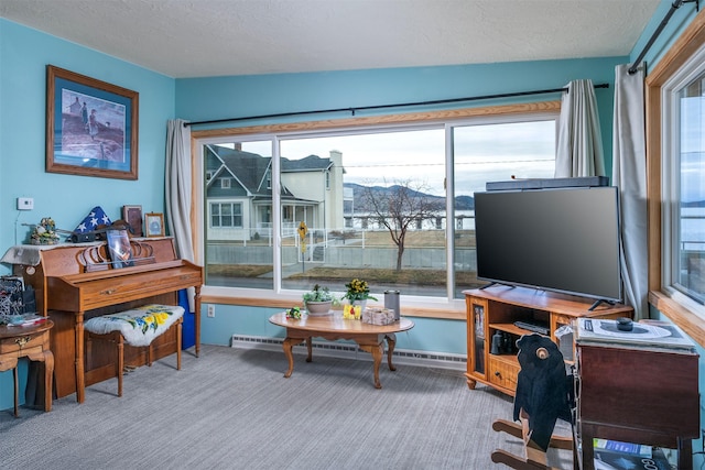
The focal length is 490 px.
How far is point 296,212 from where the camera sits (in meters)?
4.56

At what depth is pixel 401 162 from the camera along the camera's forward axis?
4.20 meters

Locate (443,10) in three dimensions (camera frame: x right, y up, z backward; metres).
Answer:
(0.53, 1.32, -2.89)

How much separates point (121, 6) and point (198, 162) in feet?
6.41

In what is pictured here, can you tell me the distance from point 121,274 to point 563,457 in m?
3.17

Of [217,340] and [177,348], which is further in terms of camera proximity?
[217,340]

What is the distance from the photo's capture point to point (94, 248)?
144 inches

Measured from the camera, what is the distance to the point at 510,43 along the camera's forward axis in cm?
336

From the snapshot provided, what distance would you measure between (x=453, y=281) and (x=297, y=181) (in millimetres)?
1674

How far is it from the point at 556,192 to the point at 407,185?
1.40 m

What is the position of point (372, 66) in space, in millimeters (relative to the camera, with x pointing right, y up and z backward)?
(167, 1380, -4035)

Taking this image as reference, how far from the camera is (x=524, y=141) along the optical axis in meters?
3.82

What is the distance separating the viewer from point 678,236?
276 centimetres

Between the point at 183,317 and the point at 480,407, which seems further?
the point at 183,317

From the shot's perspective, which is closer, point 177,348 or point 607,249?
point 607,249

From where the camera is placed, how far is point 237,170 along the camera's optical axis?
476cm

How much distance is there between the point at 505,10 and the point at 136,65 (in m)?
3.11

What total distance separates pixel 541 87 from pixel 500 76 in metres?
0.31

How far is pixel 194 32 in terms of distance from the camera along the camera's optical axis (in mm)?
3406

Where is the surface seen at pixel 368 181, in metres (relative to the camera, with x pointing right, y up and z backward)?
(0.14, 0.47, -4.30)

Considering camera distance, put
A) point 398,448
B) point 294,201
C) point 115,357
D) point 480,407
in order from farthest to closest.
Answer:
point 294,201 → point 115,357 → point 480,407 → point 398,448

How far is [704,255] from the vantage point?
2.31 meters

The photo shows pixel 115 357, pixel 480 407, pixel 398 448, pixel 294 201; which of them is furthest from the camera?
pixel 294 201
